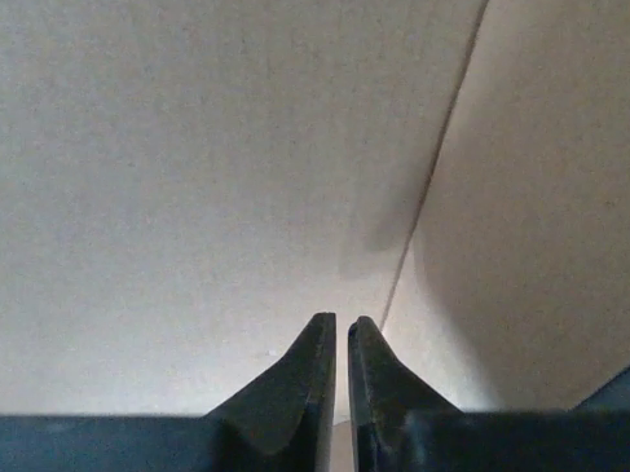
Now determine: the surface at x=386, y=56 or the surface at x=268, y=322, which is farther from the camera? Answer in JSON.
Answer:
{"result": "surface at x=268, y=322"}
From the camera's point of view, is the surface at x=236, y=95 or the surface at x=214, y=395 farther away? Answer in JSON.
Answer:
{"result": "surface at x=214, y=395"}
Quick check: how far is the surface at x=453, y=124 from the surface at x=214, y=395? In inches, please. A rough figure will do. Answer in JSON.
Answer:
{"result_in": 5}
Can you see whether the surface at x=361, y=226 or the surface at x=206, y=347 is farther from the camera? Answer in JSON.
Answer:
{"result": "surface at x=206, y=347"}
What's the as-the-crow-flies distance from the surface at x=361, y=226 to the surface at x=236, y=95? In inches, please. A rough figure will do. Answer in JSON.
Answer:
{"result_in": 2}
In the actual world, the surface at x=206, y=347 is how far from the surface at x=386, y=56? In inches, please. A rough figure will do. Answer in JSON.
Answer:
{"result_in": 5}
